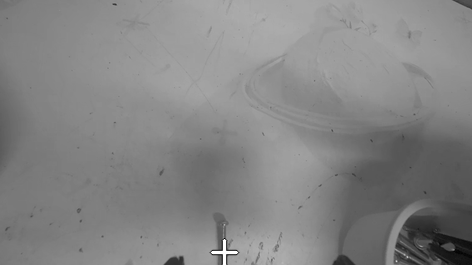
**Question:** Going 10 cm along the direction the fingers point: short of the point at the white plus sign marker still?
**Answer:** No

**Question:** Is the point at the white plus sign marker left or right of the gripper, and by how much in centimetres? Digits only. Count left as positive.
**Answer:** +2.7

